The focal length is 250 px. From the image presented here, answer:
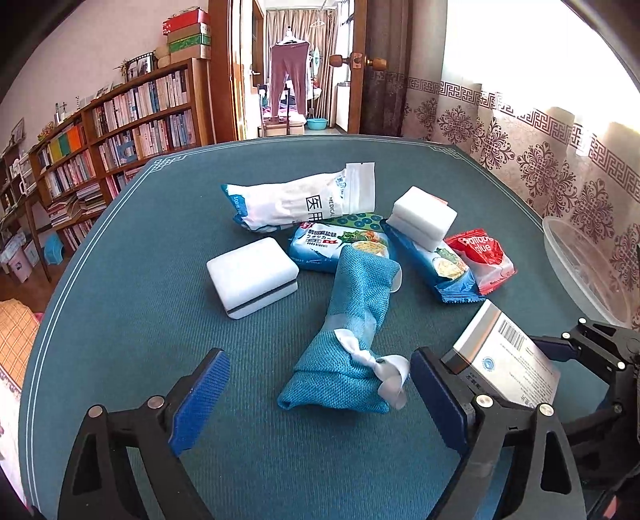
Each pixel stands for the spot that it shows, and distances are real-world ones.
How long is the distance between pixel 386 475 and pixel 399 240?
7.16 inches

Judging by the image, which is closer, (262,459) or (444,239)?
(262,459)

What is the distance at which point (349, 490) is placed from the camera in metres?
0.099

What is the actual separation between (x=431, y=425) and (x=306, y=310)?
0.393 feet

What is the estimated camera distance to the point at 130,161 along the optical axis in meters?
1.027

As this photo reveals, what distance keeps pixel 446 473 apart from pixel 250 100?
3.183 m

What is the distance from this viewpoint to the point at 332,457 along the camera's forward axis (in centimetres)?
11.3

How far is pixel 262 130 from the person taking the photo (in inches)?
108.96

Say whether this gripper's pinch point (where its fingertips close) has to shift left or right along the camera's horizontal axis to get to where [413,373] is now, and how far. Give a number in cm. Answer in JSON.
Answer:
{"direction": "right", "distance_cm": 4.2}

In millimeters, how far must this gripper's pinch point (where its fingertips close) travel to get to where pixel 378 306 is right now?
42

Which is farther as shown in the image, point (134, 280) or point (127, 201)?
point (127, 201)

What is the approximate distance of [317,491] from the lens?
0.098m

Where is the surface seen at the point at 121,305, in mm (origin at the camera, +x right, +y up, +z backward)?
(-187, -22, -174)

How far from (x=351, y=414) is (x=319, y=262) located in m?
0.116

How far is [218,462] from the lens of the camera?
0.344 feet

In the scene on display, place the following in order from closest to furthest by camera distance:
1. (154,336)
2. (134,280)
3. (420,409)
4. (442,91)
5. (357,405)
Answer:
(357,405) < (420,409) < (154,336) < (134,280) < (442,91)

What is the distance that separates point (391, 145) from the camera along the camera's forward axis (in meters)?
0.452

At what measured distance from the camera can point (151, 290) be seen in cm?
18.7

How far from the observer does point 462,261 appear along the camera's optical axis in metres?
0.194

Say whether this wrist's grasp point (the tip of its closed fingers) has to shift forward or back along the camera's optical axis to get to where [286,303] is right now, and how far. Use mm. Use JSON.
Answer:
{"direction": "forward", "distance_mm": 54}

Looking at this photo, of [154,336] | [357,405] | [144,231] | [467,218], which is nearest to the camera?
[357,405]

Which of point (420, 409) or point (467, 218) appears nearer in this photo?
point (420, 409)

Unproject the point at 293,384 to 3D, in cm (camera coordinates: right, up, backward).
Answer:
(-1.5, -5.3, -12.0)

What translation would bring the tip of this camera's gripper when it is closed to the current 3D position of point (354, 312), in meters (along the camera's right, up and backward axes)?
(0.018, 0.017, -0.007)

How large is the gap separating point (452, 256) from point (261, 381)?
0.185m

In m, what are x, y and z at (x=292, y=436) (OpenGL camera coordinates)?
(-0.017, -0.089, -0.121)

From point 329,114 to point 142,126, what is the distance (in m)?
3.474
